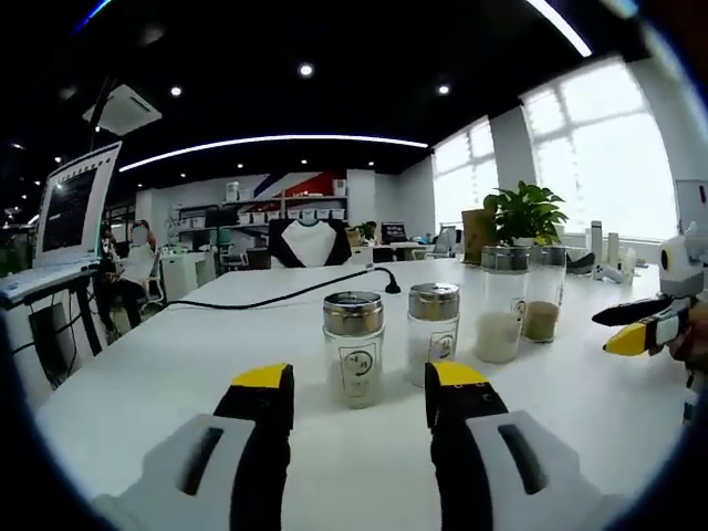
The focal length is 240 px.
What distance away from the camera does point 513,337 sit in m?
0.191

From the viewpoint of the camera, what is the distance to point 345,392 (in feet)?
0.512

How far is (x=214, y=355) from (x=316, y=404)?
0.155 metres

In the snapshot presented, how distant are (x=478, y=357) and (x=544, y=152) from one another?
283.7cm

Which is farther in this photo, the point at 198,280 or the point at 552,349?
the point at 198,280

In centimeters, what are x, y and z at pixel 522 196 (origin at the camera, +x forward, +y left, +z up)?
(75.3, -65.6, 27.0)

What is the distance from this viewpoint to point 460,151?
334.6 centimetres

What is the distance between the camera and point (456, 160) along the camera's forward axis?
3513mm

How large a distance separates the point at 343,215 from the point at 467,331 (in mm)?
5067

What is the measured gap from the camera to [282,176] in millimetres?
4942

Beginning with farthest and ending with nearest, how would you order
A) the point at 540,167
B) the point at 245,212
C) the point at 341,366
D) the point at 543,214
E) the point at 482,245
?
the point at 245,212, the point at 540,167, the point at 482,245, the point at 543,214, the point at 341,366

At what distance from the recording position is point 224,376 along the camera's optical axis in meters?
0.185

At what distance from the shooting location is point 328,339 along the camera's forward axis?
0.517 ft

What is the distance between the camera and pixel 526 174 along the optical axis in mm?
2104

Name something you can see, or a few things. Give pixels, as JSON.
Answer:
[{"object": "white table", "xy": [166, 354]}]

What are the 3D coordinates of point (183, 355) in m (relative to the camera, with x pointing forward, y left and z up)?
(0.207, 0.221, -0.115)

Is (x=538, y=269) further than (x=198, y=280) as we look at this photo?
No

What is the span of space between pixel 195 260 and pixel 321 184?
3353mm
